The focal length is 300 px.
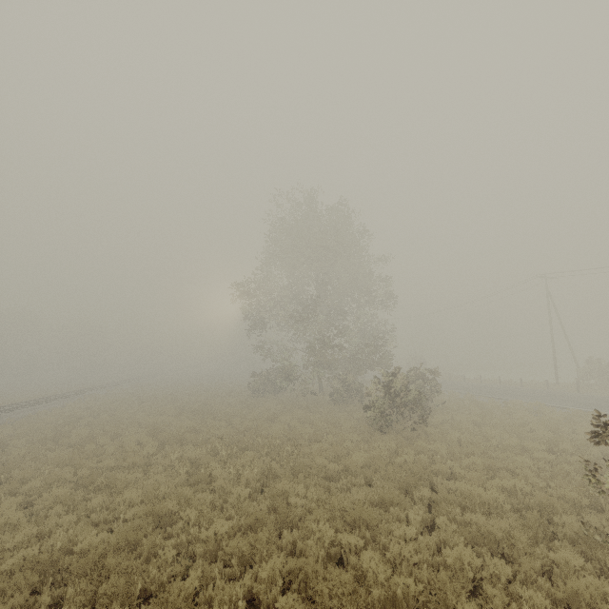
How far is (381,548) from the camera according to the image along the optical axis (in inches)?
256

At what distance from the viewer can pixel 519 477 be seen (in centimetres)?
929

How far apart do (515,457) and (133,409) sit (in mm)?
23817

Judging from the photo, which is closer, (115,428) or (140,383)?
(115,428)

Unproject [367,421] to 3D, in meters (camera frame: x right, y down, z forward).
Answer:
(3.46, 6.38, 16.66)

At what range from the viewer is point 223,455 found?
12.0 meters

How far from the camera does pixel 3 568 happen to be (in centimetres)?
577

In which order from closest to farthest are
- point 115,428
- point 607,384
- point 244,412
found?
point 115,428 → point 244,412 → point 607,384

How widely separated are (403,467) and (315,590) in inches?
232

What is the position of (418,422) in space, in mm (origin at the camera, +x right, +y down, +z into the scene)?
(5718, 5958, 15312)

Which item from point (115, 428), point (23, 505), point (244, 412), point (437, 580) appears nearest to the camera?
point (437, 580)

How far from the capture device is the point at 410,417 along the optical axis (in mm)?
17047

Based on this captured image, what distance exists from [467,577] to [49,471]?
44.3 ft

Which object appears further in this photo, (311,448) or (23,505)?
(311,448)

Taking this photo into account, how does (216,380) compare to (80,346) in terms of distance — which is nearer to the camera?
(216,380)

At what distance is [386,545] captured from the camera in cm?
659

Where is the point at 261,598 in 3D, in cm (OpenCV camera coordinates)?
(-71, 484, 502)

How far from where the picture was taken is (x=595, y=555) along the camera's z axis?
598cm

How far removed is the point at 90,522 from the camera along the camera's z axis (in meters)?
7.86

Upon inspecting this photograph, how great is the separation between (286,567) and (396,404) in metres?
10.8

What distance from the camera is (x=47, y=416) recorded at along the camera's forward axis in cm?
2203
